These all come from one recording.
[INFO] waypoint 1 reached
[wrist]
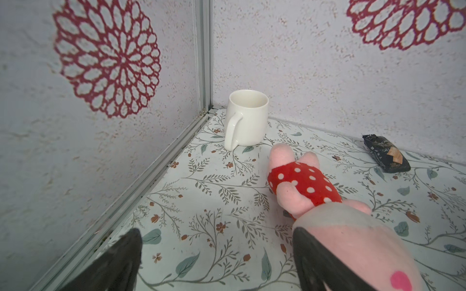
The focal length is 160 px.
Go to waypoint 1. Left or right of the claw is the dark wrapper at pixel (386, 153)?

Right

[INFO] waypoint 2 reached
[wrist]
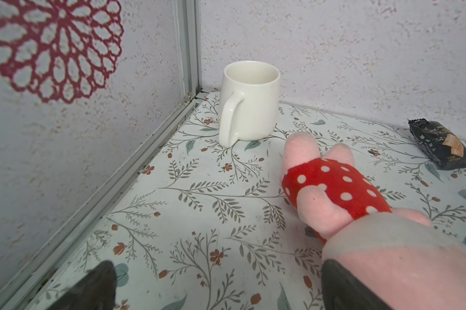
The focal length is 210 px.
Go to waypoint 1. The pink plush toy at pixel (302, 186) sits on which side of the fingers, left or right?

Right

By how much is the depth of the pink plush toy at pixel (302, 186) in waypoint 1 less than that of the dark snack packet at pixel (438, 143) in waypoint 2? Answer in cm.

8.8 cm

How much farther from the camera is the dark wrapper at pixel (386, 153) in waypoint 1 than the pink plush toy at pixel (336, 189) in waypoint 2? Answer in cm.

12.2 cm

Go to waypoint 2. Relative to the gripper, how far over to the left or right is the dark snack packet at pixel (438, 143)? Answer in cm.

29.3 cm to the right

